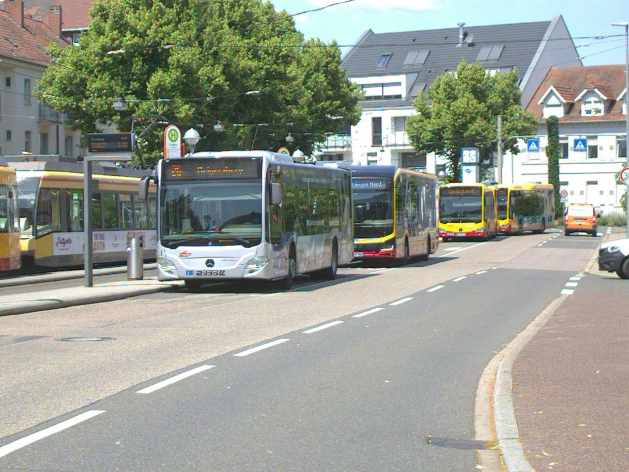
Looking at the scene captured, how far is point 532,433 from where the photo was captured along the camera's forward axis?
44.0 ft

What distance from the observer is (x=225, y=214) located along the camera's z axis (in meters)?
40.5

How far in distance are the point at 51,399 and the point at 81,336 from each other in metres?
8.12

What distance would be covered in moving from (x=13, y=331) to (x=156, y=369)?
6558 millimetres

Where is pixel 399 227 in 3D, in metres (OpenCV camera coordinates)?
(2.73, -0.29, 56.77)

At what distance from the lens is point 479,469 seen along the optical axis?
11631 mm

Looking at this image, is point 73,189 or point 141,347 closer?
point 141,347

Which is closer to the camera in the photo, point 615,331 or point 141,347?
point 141,347

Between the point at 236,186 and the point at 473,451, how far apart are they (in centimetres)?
2550

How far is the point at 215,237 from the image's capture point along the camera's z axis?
37.9 m

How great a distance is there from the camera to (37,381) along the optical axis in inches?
660

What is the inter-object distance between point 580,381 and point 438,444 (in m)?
4.25

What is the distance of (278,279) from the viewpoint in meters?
38.0

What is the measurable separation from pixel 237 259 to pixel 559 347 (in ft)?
55.4

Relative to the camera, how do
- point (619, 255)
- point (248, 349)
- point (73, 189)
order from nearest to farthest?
point (248, 349) → point (619, 255) → point (73, 189)

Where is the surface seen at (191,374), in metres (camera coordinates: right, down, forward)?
(-1.23, 1.37, 17.63)

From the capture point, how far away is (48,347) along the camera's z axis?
2114 centimetres

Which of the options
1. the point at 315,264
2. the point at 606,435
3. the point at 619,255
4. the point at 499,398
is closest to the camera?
the point at 606,435

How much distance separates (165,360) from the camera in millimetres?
19542

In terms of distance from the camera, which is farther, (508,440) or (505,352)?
(505,352)

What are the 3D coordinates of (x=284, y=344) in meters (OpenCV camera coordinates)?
(-0.38, 1.36, 22.31)

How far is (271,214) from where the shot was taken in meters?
38.9

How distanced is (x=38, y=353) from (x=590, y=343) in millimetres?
6990
